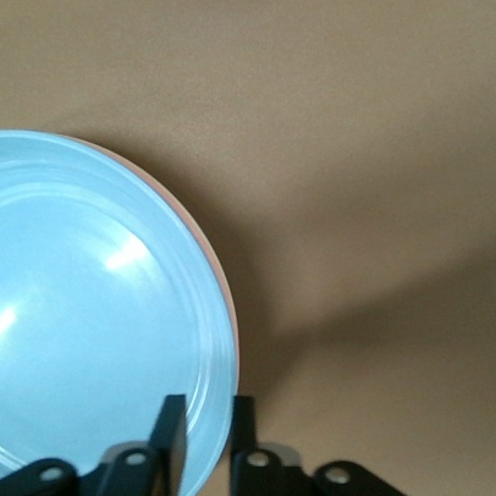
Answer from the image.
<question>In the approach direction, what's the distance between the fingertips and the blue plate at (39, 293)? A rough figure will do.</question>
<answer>The blue plate at (39, 293) is 3 in ahead.</answer>
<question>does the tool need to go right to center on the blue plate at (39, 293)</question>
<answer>no</answer>
